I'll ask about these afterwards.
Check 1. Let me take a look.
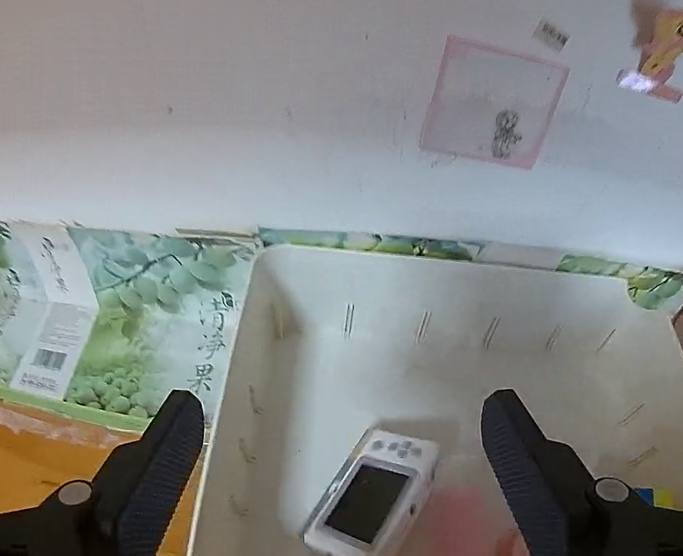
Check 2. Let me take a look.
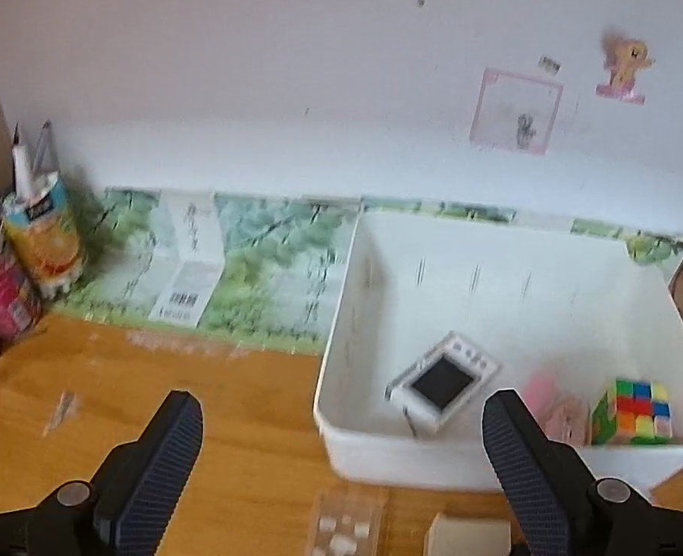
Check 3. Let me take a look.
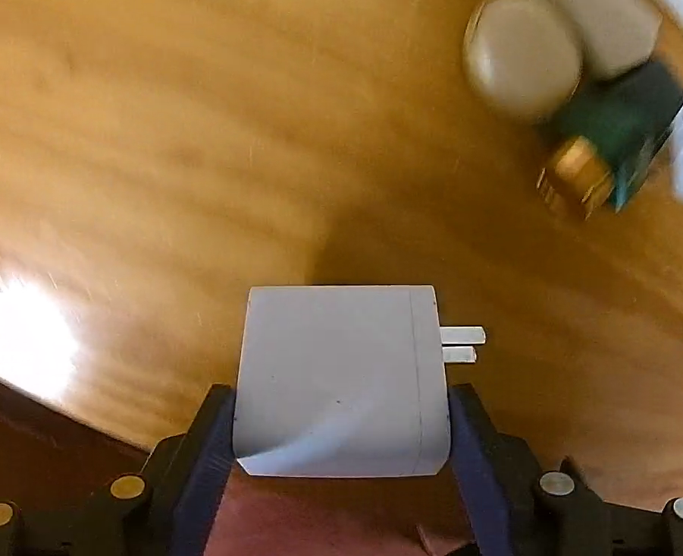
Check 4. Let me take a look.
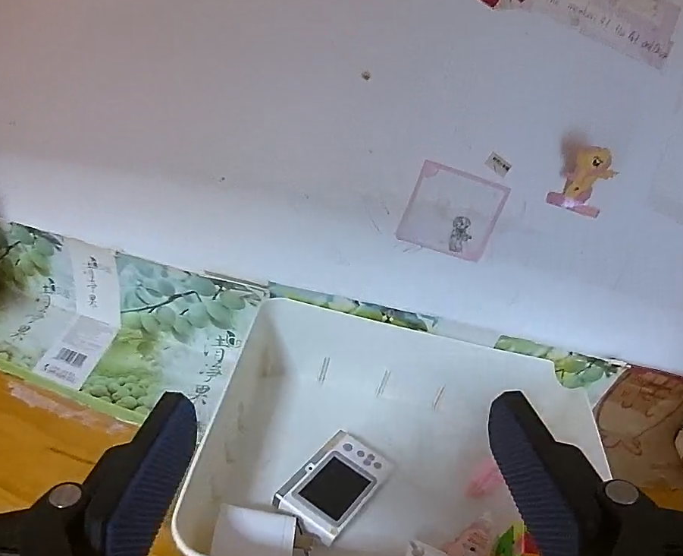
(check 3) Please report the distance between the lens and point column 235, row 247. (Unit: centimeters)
17.6 cm
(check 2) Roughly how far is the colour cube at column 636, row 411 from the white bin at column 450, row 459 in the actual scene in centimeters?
16.4 cm
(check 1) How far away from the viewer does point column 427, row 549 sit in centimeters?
25.2 cm
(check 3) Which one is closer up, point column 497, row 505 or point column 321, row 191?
point column 497, row 505
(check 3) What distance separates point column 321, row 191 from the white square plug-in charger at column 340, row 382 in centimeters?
8.4 cm
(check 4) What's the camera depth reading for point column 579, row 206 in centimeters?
32.9 cm
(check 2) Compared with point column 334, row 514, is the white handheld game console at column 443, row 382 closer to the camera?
no
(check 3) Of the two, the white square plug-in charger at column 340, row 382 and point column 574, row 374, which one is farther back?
point column 574, row 374
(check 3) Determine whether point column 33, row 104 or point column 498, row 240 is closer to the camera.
point column 33, row 104
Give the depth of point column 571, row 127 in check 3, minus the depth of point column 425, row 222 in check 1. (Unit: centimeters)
-13.1 cm
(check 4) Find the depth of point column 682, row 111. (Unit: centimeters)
27.4 cm
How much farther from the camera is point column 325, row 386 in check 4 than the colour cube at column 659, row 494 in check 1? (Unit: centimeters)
21.4 cm
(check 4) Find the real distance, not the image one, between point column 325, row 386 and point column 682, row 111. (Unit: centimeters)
39.8 cm
